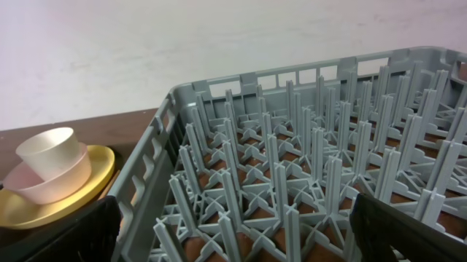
Which horizontal side of the robot's hand does the pink bowl at column 44, row 185 occupy in the photo? Left.
Hey, if I nudge the gripper 10 centimetres forward, are the fingertips going to end up past the white cup at column 47, row 151? No.
To line up with the white cup at column 47, row 151, should the gripper head left or head right? Left.
Quick check: if the gripper pushes 30 centimetres straight ahead, do the fingertips go beyond the pink bowl at column 44, row 185? Yes.
